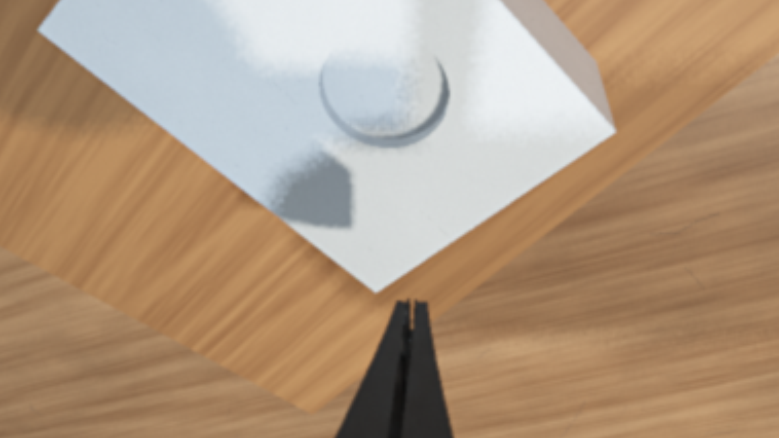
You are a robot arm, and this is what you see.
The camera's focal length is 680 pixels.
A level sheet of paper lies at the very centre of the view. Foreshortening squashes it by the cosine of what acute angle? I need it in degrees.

around 39°

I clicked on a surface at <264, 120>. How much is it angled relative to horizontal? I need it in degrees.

around 0°

